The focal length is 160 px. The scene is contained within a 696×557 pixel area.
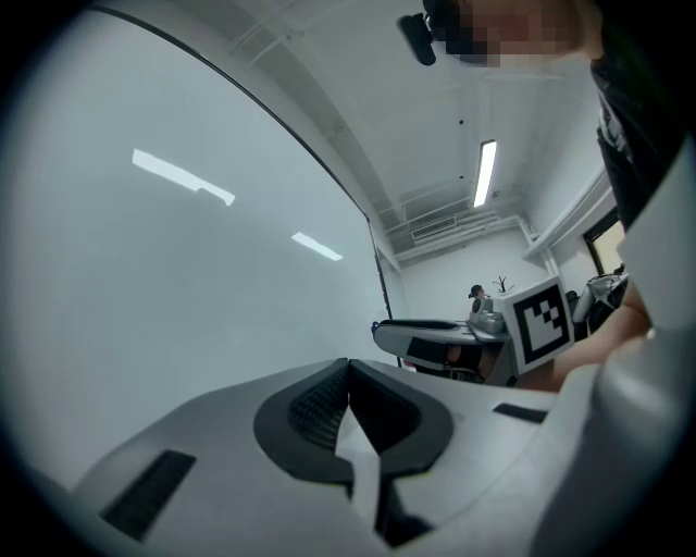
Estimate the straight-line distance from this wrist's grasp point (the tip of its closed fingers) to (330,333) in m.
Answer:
0.10

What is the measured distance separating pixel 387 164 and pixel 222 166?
2.67 metres

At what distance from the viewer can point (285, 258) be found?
6.91 inches

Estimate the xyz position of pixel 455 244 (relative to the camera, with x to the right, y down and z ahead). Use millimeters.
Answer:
(2643, -843, 3601)

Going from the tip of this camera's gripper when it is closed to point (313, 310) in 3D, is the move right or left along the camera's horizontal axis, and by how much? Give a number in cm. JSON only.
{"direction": "left", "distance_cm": 4.9}

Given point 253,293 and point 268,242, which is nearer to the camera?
point 253,293

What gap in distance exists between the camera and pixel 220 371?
86 mm

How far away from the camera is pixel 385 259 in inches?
106.58

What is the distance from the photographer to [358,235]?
0.42 meters

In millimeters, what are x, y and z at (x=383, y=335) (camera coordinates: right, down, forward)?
(37, 61, 166)

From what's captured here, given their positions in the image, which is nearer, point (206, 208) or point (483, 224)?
point (206, 208)

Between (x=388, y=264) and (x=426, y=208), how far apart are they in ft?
5.42

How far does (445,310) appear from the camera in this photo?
3.26 metres

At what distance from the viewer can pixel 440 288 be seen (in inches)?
135.85

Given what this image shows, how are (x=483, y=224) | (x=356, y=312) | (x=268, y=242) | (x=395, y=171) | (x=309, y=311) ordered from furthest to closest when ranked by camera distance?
1. (x=483, y=224)
2. (x=395, y=171)
3. (x=356, y=312)
4. (x=309, y=311)
5. (x=268, y=242)

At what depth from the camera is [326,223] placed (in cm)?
28.7

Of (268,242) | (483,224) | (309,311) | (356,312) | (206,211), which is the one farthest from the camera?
(483,224)

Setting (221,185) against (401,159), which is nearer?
(221,185)

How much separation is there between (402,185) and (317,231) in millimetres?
2983

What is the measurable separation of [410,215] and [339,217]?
3573mm

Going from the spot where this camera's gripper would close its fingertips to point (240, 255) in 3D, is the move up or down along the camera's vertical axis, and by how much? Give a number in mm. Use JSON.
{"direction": "up", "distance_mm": 74}

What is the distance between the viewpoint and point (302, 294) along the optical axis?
18.3 cm

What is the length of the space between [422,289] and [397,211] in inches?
73.38

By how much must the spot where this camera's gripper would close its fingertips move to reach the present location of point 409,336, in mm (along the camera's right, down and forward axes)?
(51, 3, 39)

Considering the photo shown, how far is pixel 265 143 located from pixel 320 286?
232 millimetres

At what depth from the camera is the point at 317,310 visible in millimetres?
197

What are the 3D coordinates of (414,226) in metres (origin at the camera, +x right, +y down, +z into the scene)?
(1.536, -1.189, 3.540)
